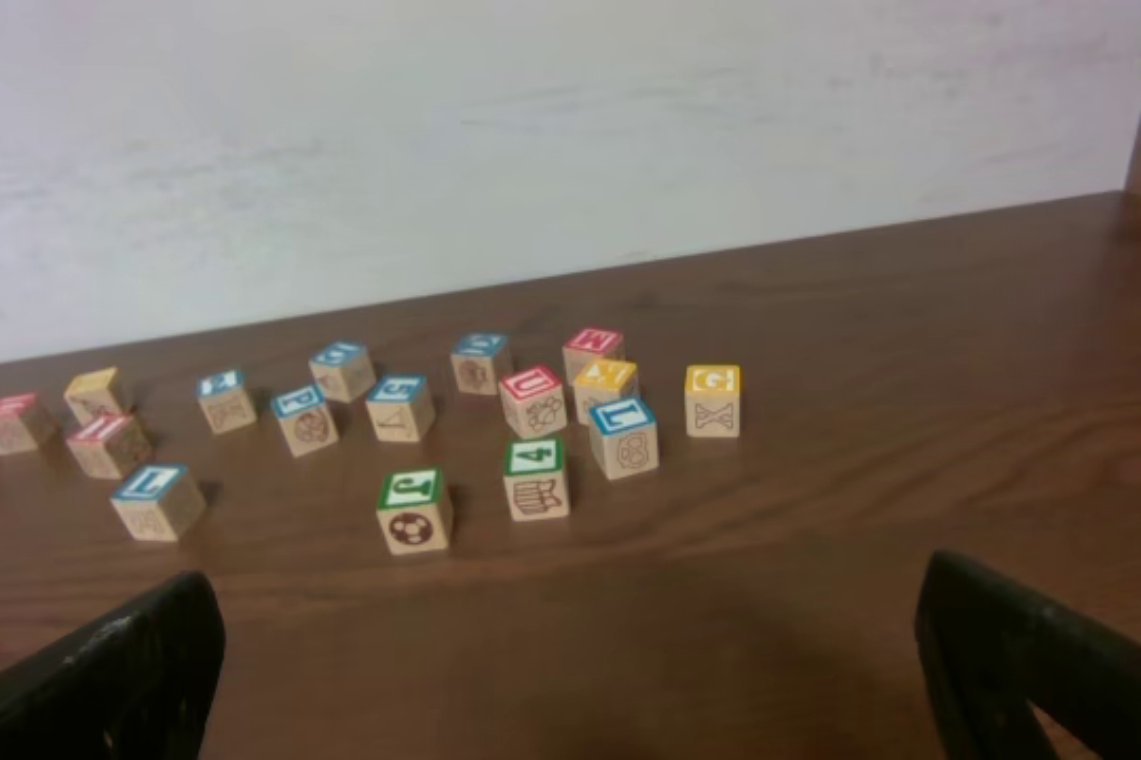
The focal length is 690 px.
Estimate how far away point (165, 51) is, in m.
0.510
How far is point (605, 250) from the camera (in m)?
0.618
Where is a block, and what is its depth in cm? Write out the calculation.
Pixel: (415, 514)
Edge pixels: (409, 473), (420, 551)
Size in the image = √((420 − 409)² + (551 − 473)²) = 79 px
Physical size ≈ 3.9 cm
Depth = focal length × physical size / size in the image = 690 × 3.9 / 79 = 34.1 cm
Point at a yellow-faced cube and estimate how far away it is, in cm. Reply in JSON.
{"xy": [94, 397], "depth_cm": 48.4}
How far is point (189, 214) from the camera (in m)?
0.569
